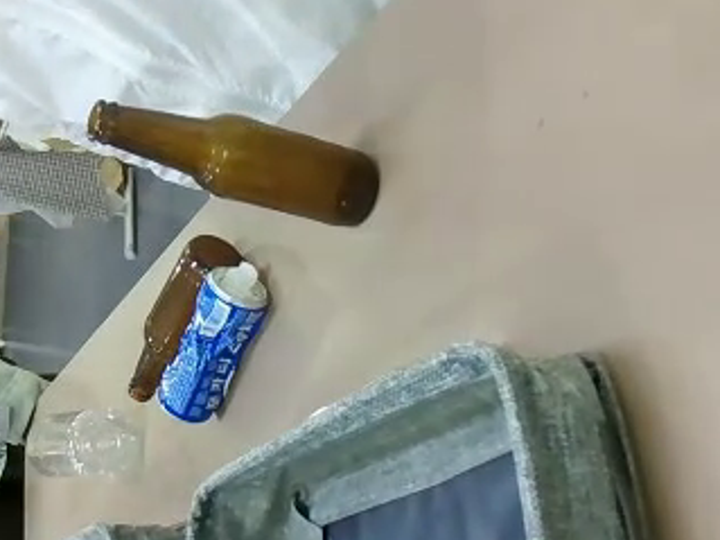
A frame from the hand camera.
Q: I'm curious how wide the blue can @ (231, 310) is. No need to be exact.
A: 2in
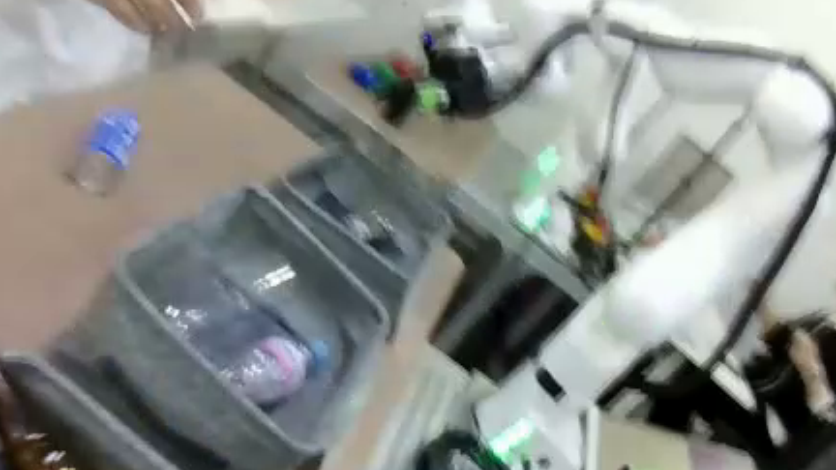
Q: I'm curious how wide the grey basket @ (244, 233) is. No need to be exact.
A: 9in
